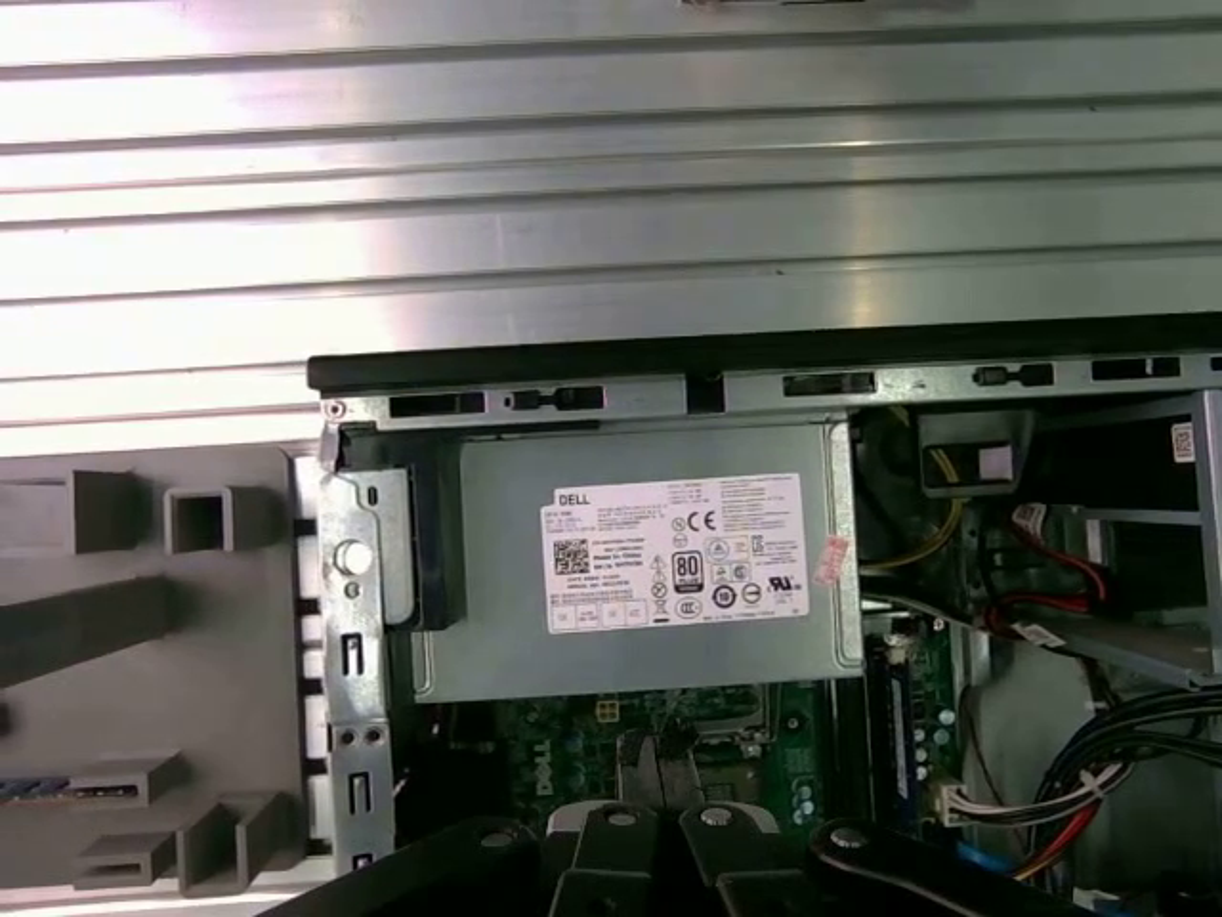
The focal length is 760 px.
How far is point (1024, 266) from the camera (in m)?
0.391
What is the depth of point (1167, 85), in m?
0.394
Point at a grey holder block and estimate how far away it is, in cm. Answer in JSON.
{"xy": [83, 511], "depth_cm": 33.8}
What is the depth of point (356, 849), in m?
0.205
